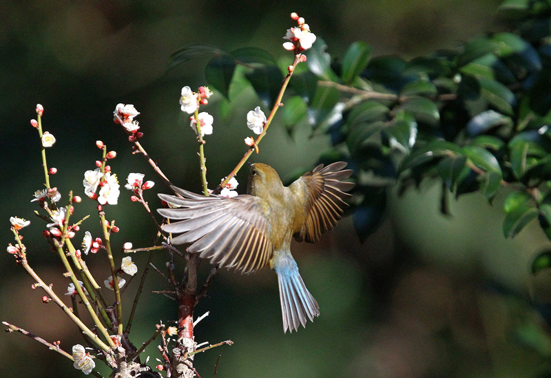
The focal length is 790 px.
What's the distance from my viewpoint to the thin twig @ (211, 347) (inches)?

20.8 in.

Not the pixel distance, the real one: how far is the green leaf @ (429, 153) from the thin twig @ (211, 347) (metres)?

0.341 m.

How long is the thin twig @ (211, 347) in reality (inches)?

1.2 in.

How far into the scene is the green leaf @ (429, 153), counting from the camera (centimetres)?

77.2 cm.

